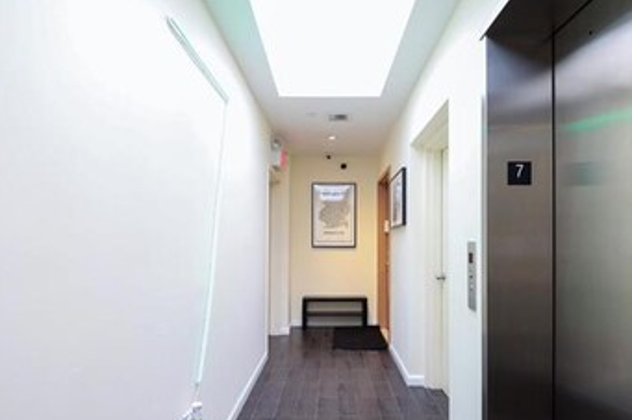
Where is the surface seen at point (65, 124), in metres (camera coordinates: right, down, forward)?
(-0.69, -0.22, 0.99)

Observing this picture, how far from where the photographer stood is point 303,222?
5.52 meters

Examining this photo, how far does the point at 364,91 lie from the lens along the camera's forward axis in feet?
11.3

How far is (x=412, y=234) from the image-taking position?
3454 mm

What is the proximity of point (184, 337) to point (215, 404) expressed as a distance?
666 mm

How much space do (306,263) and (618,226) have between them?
433 cm

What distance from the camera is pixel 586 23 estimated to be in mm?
1614

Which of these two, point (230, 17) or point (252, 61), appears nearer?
point (230, 17)

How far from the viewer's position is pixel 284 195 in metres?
5.24

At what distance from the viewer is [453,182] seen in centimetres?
224

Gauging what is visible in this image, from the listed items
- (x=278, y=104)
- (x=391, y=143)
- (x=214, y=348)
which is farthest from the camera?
(x=391, y=143)

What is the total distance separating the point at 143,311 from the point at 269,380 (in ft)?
7.56

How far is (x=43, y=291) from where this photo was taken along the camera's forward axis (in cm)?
87

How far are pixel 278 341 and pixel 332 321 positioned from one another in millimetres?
1055

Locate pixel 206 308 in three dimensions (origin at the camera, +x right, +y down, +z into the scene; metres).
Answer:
(-0.64, 0.57, 2.02)

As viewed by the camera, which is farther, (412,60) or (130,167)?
(412,60)

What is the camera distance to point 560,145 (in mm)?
1739

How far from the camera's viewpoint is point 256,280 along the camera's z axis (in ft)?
10.9

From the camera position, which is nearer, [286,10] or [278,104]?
[286,10]

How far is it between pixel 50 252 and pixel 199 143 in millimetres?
1212

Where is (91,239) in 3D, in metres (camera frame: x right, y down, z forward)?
(-0.69, 0.10, 1.07)

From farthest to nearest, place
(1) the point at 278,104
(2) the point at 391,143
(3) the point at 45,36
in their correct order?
(2) the point at 391,143
(1) the point at 278,104
(3) the point at 45,36

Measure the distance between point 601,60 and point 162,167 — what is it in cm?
176
